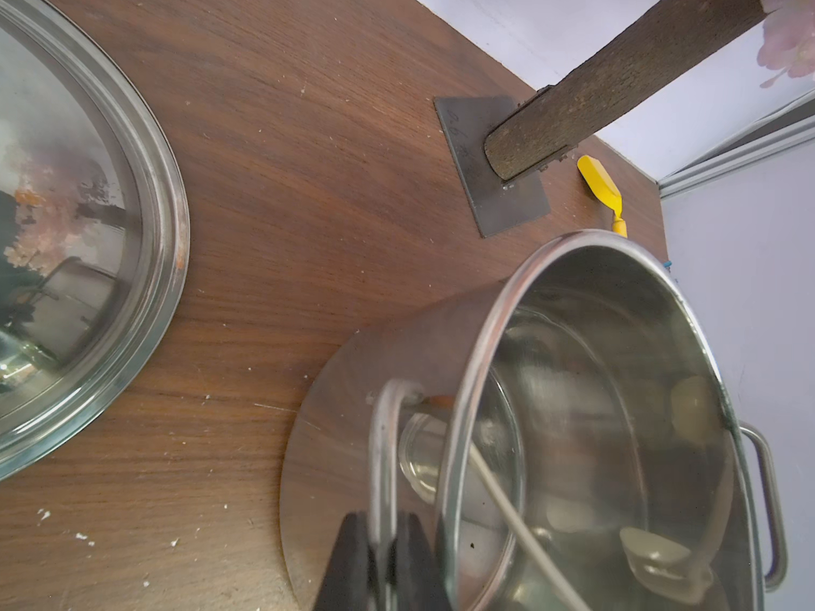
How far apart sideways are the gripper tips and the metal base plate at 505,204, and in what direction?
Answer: 0.150 metres right
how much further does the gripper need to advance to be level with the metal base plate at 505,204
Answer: 0.366 metres
